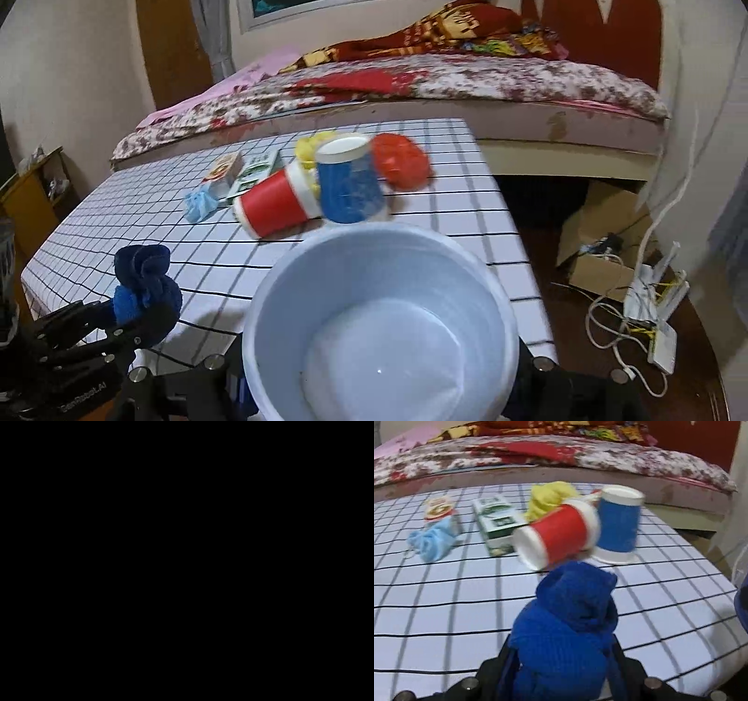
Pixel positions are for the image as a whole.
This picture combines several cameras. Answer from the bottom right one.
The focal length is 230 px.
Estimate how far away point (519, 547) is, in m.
0.25
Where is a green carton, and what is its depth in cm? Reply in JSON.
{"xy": [496, 520], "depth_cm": 27.2}
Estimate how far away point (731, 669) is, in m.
0.17
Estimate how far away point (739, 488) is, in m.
0.76
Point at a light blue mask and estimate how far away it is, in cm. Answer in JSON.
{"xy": [434, 543], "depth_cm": 25.4}
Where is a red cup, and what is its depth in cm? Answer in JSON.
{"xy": [560, 535], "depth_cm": 23.1}
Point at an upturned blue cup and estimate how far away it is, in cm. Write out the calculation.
Position in the image: (619, 528)
Edges: (599, 522), (637, 528)
Apparent span = sqrt((637 - 599)^2 + (528 - 522)^2) = 38 px
True span ≈ 4.5 cm
Depth = focal length * true span / apparent span = 230 * 4.5 / 38 = 27.2 cm
